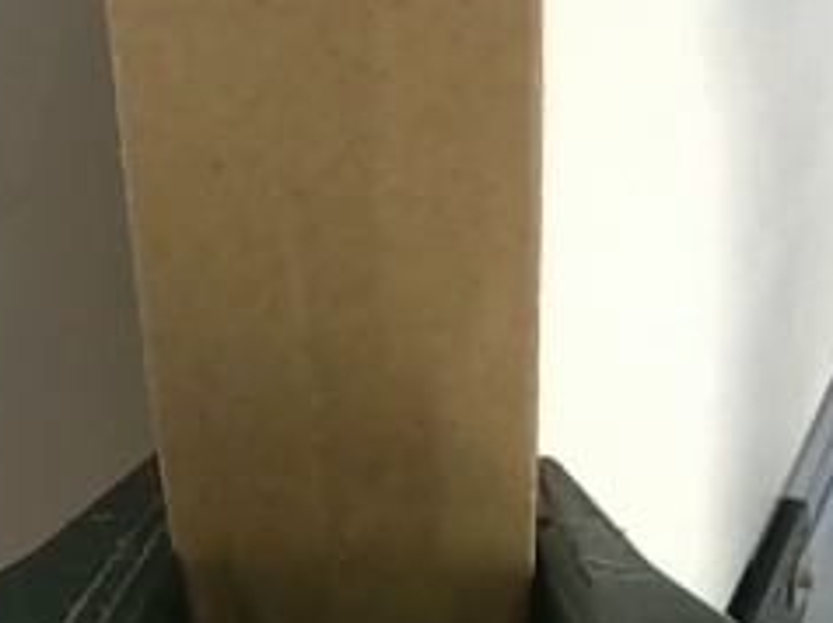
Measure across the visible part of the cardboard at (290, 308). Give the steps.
Real size ≈ 2.8 cm
Endpoints: (145, 308), (533, 308)
Apparent size = 533 - 145 = 388 px
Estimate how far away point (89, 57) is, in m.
0.183
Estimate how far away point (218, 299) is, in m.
0.098
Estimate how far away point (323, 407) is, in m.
0.102
